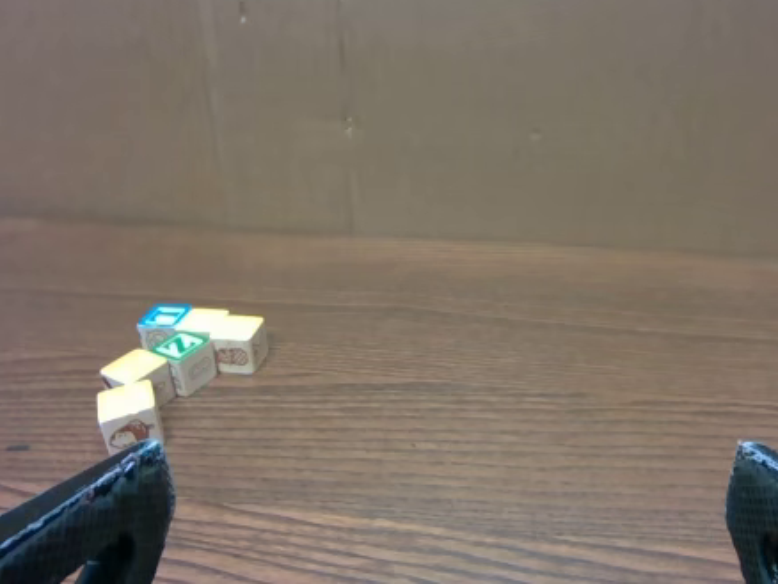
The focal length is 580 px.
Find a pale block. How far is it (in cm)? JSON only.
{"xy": [141, 364], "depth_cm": 37.3}
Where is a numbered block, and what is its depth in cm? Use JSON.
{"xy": [125, 409], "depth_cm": 33.5}
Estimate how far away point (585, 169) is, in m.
0.586
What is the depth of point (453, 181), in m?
0.609
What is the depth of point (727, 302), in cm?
51.1
